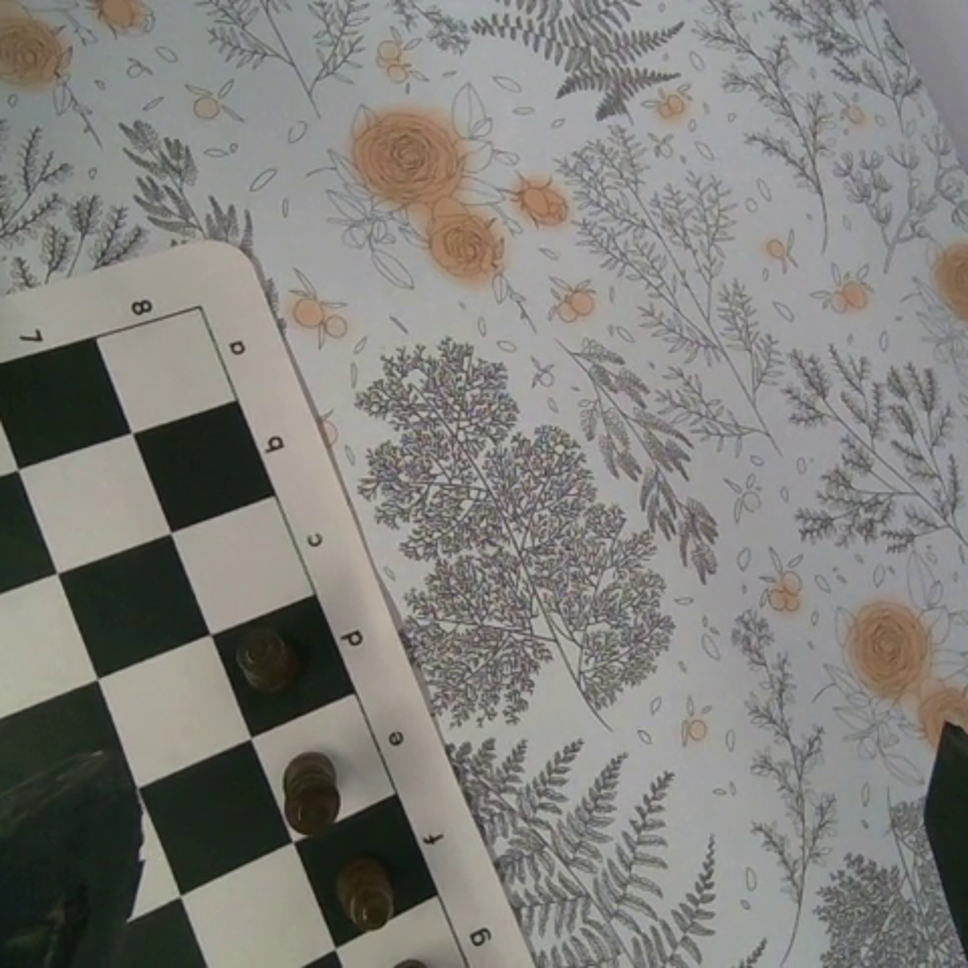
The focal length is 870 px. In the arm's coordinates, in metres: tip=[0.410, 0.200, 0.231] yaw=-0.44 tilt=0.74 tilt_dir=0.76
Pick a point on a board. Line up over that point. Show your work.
Board: pixel (11, 495)
Spot straight below the gripper: (361, 731)
Offset right in the image ≈ -0.118 m
Offset up in the image ≈ 0.076 m
Image right, in the arm's axes = (cos(yaw), sin(yaw)) = (cos(-0.44), sin(-0.44)) = (0.905, -0.426)
Image up, in the arm's axes = (-sin(yaw), cos(yaw)) = (0.426, 0.905)
Move = offset right * image right + offset up * image up = -0.118 * (0.905, -0.426) + 0.076 * (0.426, 0.905) = (-0.074, 0.119) m
New position = tip + move = (0.410, 0.200) + (-0.074, 0.119) = (0.336, 0.319) m
Distance to move = sqrt((-0.074)^2 + 0.119^2) = 0.140 m
Lined up before the move (within 0.02 m)? 0.140 >= 0.02, so no
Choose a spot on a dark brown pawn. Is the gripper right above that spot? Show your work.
Dark brown pawn: pixel (307, 781)
Spot straight below the gripper: (361, 731)
Offset right in the image ≈ -0.019 m
Offset up in the image ≈ -0.012 m
Image right, in the arm's axes = (cos(yaw), sin(yaw)) = (cos(-0.44), sin(-0.44)) = (0.905, -0.426)
Image up, in the arm's axes = (-sin(yaw), cos(yaw)) = (0.426, 0.905)
Move = offset right * image right + offset up * image up = -0.019 * (0.905, -0.426) + (-0.012) * (0.426, 0.905) = (-0.022, -0.003) m
New position = tip + move = (0.410, 0.200) + (-0.022, -0.003) = (0.388, 0.197) m
Distance to move = sqrt((-0.022)^2 + (-0.003)^2) = 0.022 m
Lined up (within 0.02 m)? 0.022 >= 0.02, so no
